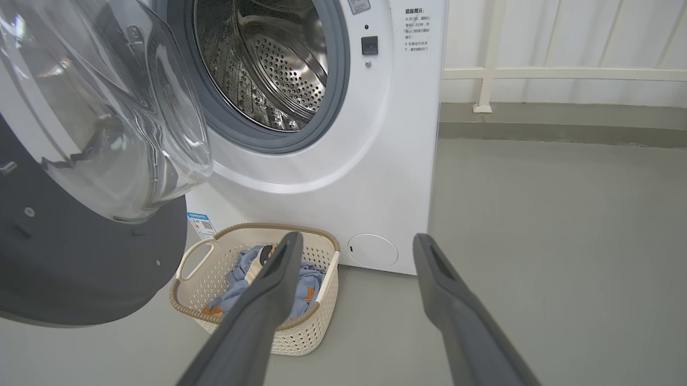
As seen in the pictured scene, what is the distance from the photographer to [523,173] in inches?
35.05

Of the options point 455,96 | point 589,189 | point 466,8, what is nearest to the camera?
point 589,189

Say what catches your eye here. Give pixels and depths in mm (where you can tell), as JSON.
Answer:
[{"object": "washing machine door", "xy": [71, 275]}, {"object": "cream basket", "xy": [309, 326], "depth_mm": 423}, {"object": "white washing machine", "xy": [384, 160], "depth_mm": 439}, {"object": "clothes", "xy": [242, 275], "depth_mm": 588}]

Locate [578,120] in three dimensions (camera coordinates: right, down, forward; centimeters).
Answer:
(84.7, -26.2, 98.4)

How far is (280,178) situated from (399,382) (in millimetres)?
405

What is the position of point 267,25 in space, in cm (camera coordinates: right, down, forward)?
(-18.3, -40.2, 67.0)

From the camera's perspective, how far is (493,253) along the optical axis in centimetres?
63.9

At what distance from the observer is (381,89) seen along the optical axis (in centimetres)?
39.1

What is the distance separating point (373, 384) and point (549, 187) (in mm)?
752

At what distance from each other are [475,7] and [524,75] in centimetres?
30.4

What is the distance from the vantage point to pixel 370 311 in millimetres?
553

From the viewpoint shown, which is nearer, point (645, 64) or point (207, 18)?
point (207, 18)

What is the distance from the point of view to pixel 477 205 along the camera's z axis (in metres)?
0.78

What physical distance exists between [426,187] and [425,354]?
0.941ft

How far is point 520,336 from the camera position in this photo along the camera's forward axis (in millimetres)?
478

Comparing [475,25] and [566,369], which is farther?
[475,25]

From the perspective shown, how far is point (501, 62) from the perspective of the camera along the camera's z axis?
3.397 feet

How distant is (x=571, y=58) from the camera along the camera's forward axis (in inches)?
37.27
